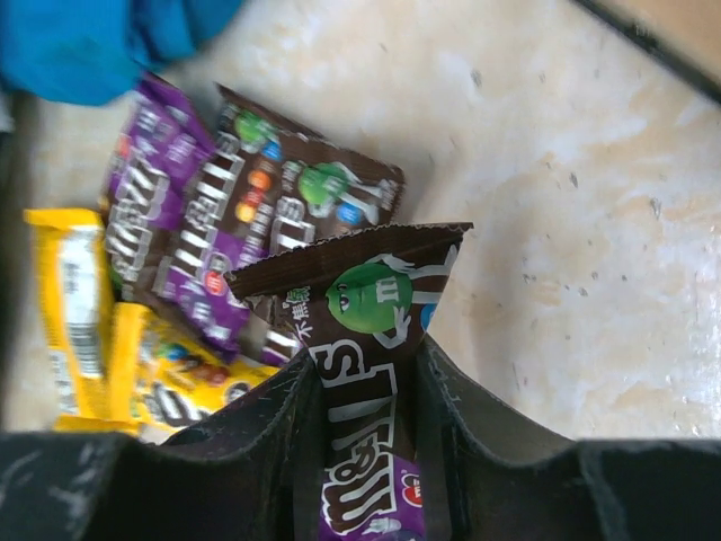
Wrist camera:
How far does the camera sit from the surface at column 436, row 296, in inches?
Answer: About 4.8in
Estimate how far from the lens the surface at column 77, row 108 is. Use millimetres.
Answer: About 295mm
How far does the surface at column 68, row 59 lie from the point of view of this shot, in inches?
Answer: About 9.7in
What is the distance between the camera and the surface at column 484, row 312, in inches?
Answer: About 7.7in
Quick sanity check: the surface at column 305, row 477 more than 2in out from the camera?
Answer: Yes
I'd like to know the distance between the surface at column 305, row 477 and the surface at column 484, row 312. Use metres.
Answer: About 0.124m
